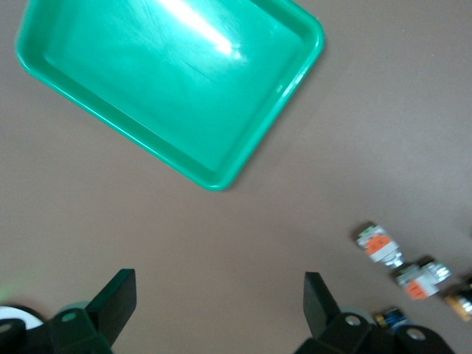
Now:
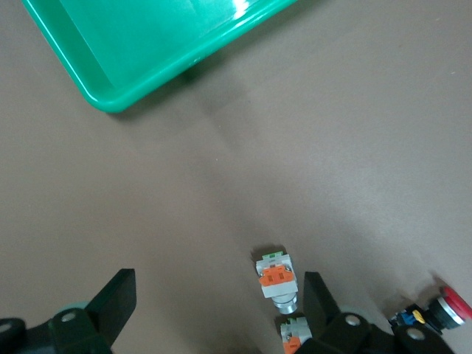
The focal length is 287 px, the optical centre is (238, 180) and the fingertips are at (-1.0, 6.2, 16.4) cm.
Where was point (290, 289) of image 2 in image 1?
[391, 249]
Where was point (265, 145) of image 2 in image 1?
[327, 161]
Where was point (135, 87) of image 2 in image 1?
[232, 167]
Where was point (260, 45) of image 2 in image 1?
[295, 102]
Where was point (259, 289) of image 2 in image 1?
[368, 258]
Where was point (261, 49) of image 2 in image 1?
[296, 104]
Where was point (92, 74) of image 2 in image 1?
[200, 171]
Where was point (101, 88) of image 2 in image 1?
[210, 177]
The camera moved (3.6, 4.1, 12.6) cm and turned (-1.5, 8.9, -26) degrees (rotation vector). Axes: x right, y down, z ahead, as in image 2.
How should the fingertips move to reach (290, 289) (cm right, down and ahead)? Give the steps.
In image 1: (391, 249)
Lens distortion: small
Corrected for the turn = (391, 249) rotated by (1.5, -8.9, 26) degrees = (298, 284)
Parallax in x = 298 - 290 = 8 px, too small to triangulate
Estimated depth ~ 29.7 cm
Right of the camera = (x - centre x) * depth / focal length = (290 - 238) * 29.7 / 287 = 5.4 cm
Down from the camera = (y - centre y) * depth / focal length = (289 - 180) * 29.7 / 287 = 11.3 cm
Offset = (right, down, depth) - fingertips = (5.4, 11.3, 29.7) - (-1.0, 6.2, 16.4) = (6.4, 5.1, 13.3) cm
Would the fingertips close on that exact spot? no
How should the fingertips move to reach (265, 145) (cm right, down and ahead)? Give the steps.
In image 1: (327, 161)
Lens distortion: small
Corrected for the turn = (327, 161) rotated by (1.5, -8.9, 26) degrees = (282, 184)
Parallax in y = 184 - 145 = 39 px
Pixels from centre = 184 - 180 = 4 px
Depth = (focal length * move down - pixels from centre * move ahead) / parallax = (287 * 4.1 - 4 * 12.6) / 39 = (1176.7 - 50.4) / 39 = 1126.3 / 39 = 28.9 cm
Right of the camera = (x - centre x) * depth / focal length = (265 - 238) * 28.9 / 287 = 2.7 cm
Down from the camera = (y - centre y) * depth / focal length = (145 - 180) * 28.9 / 287 = -3.5 cm
Offset = (right, down, depth) - fingertips = (2.7, -3.5, 28.9) - (-1.0, 6.2, 16.4) = (3.7, -9.7, 12.5) cm
Would the fingertips close on that exact spot? no
